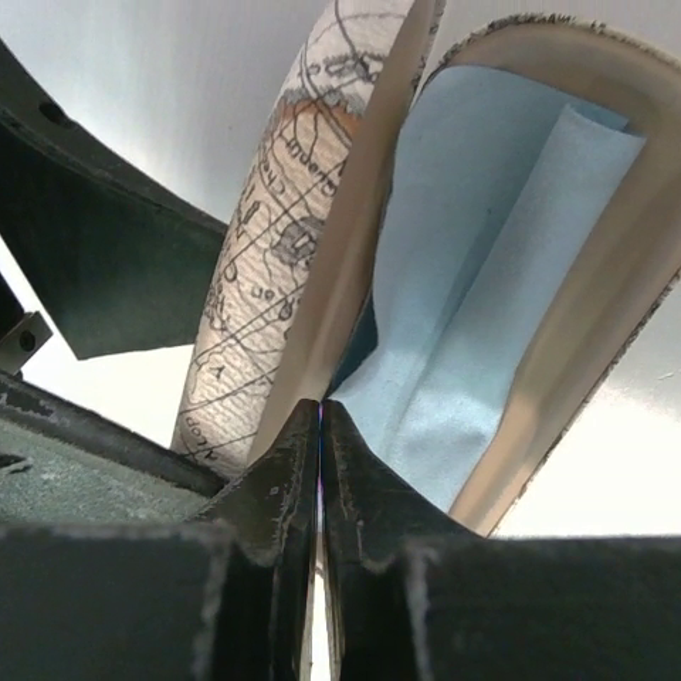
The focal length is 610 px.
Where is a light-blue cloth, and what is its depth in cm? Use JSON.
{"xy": [514, 155], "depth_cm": 11.6}
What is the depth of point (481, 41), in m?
0.110
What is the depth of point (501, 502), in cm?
15.6
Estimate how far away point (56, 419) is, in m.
0.093
